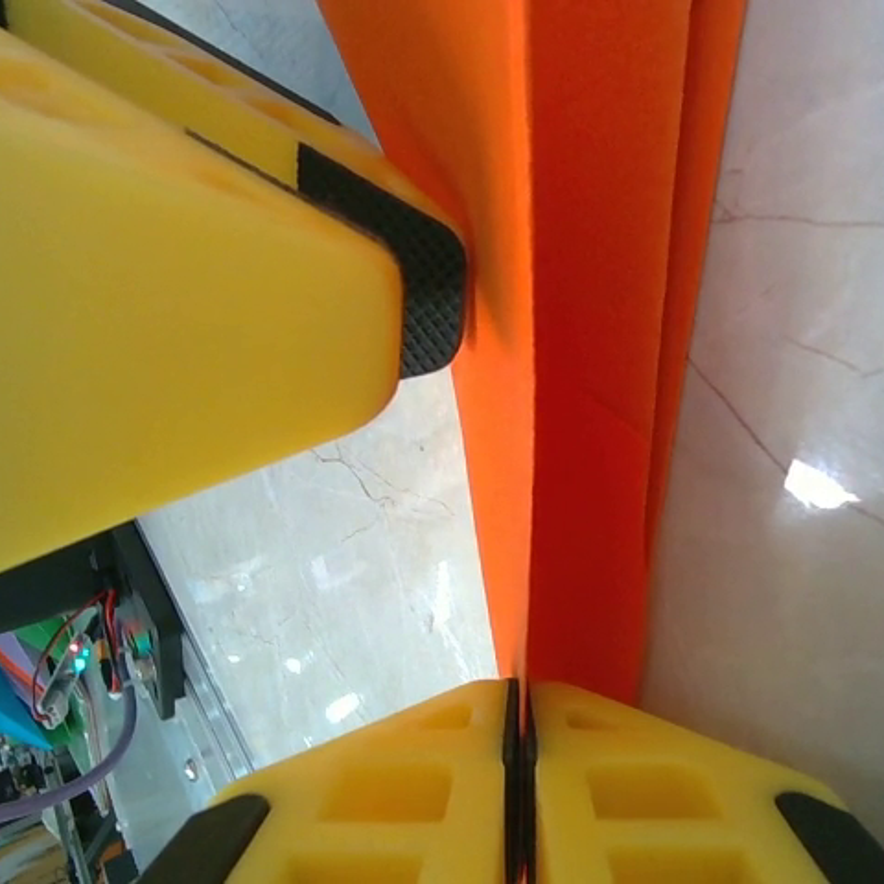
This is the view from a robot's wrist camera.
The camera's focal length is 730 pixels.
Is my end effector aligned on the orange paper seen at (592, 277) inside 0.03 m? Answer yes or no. No.
